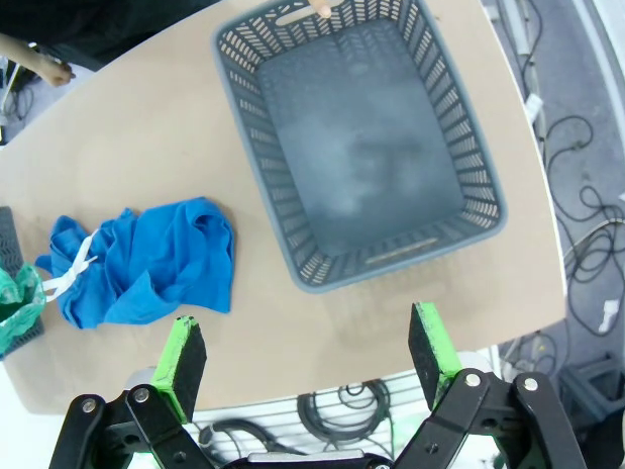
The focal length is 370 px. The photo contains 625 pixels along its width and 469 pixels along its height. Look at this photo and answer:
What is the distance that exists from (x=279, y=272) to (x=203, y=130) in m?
0.224

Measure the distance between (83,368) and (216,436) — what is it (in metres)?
0.326

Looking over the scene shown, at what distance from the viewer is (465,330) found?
0.463 m

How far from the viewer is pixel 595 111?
1128mm

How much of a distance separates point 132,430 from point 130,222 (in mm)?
454

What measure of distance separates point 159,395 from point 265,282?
41.0cm

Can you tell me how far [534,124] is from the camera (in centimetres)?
118.6

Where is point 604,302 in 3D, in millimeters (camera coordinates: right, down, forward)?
(1262, 289, 1207)

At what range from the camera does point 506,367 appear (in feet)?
4.285

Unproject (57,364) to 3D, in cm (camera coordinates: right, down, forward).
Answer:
(-53.8, 27.0, 60.4)

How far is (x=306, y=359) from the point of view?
50.6 centimetres

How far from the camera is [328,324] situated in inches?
19.41

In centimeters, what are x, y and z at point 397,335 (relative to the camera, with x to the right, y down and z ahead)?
(11.6, 13.7, 47.9)

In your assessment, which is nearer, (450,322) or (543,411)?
(543,411)

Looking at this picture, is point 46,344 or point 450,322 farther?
point 46,344

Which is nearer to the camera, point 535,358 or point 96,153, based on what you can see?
point 96,153

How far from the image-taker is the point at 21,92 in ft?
5.044

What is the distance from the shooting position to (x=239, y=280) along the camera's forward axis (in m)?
0.505

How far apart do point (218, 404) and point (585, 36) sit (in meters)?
1.824

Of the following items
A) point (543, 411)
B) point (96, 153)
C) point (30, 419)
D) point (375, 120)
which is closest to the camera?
point (543, 411)

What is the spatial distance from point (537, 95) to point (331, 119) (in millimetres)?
1177

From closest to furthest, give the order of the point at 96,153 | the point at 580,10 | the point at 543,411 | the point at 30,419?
the point at 543,411 < the point at 96,153 < the point at 30,419 < the point at 580,10

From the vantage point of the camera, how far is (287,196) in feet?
1.382
